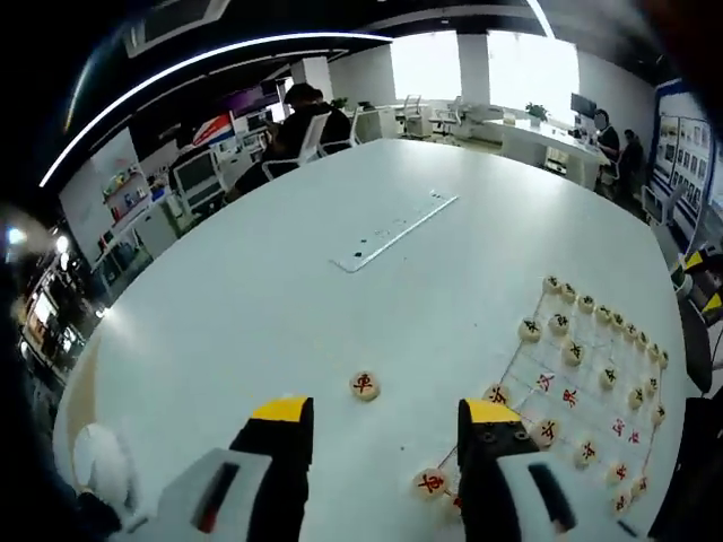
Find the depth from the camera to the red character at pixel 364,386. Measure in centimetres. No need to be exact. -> 21
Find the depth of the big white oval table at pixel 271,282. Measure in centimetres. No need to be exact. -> 33
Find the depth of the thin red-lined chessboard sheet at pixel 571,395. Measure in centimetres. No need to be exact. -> 17
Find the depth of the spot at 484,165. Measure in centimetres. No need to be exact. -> 59
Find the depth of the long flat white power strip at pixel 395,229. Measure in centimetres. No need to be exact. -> 38
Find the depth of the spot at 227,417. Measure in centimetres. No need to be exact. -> 19
